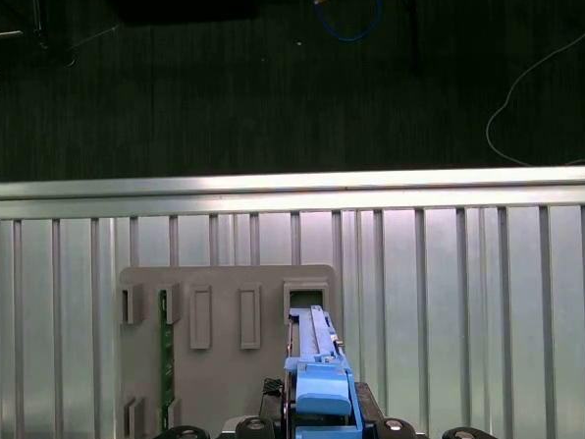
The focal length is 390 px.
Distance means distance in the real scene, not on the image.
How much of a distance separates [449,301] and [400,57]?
3.417 ft

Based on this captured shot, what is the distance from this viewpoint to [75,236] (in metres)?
0.378

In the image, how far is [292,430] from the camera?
119 millimetres

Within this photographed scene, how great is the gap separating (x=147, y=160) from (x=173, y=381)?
98.5 cm

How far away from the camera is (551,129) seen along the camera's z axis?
119.5 centimetres

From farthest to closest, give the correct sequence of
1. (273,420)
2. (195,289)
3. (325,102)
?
(325,102) > (195,289) > (273,420)

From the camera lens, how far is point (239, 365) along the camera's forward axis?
0.361 m

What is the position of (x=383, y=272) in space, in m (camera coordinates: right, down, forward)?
(0.087, 0.051, 0.372)

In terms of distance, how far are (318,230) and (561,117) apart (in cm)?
119.6

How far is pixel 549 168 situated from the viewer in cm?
37.0

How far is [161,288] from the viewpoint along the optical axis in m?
0.346

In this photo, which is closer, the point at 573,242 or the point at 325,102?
the point at 573,242

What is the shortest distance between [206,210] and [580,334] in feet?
1.239

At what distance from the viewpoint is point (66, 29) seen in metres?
1.239

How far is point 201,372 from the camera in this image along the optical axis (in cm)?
36.2

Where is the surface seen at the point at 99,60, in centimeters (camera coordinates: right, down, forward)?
(-61.2, -50.4, 123.4)

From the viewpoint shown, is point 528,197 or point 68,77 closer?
point 528,197

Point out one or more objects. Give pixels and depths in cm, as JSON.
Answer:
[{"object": "fixture", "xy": [224, 384], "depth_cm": 36.1}]
